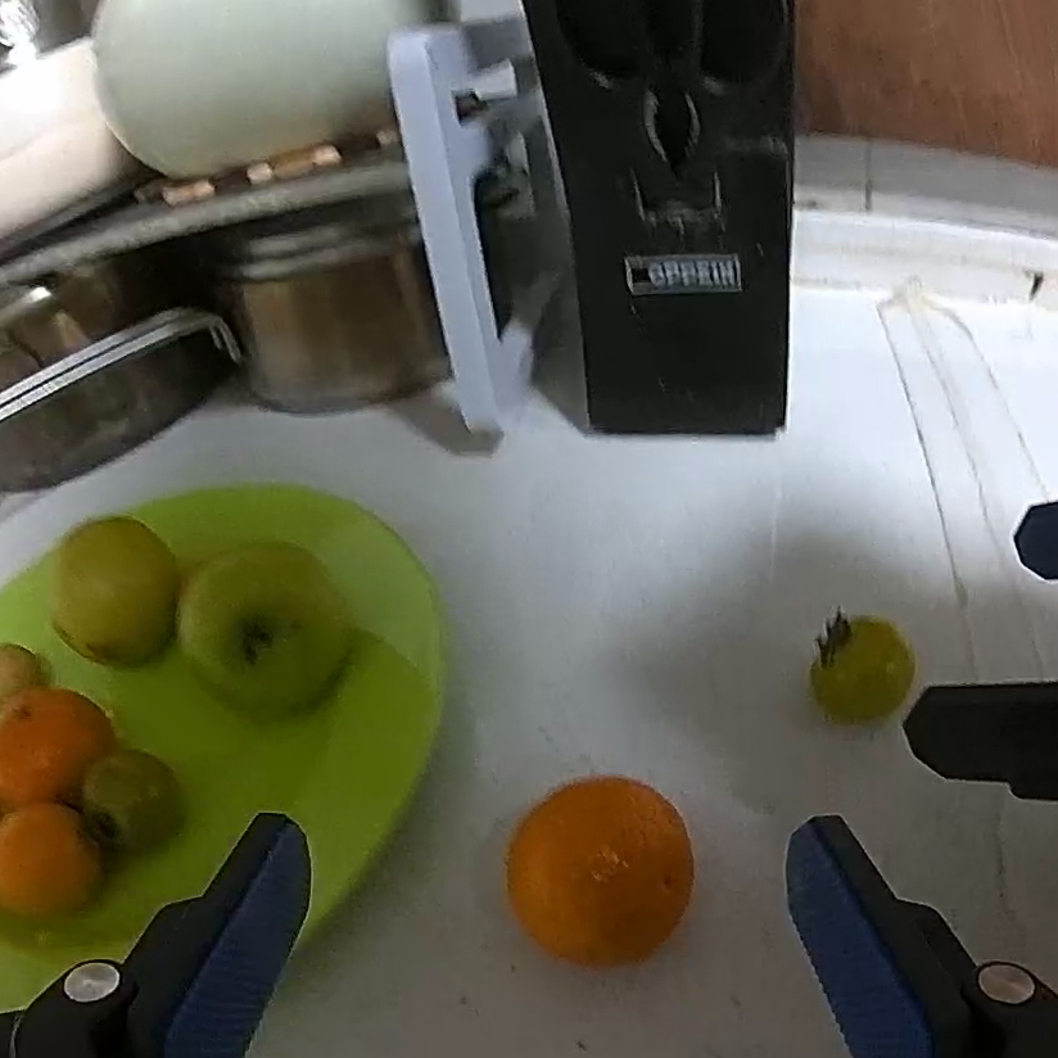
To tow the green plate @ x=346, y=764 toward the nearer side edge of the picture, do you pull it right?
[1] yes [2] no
2
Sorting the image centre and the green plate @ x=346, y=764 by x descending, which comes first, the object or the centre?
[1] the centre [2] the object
1
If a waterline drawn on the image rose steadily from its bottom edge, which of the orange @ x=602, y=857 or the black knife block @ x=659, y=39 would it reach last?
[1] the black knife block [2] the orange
1
